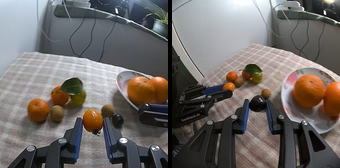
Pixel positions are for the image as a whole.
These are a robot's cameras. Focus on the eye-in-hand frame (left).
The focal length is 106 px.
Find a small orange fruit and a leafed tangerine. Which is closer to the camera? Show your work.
Small orange fruit: pixel (92, 120), depth ≈ 11.4 cm
Leafed tangerine: pixel (60, 95), depth ≈ 18.8 cm
Comparison: 11.4 < 18.8
Answer: small orange fruit
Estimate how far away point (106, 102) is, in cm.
23.9
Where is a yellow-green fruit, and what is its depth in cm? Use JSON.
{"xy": [78, 98], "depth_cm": 20.4}
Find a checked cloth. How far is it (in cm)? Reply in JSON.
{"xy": [9, 134], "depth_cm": 12.6}
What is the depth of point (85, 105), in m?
0.22
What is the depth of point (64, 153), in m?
0.07
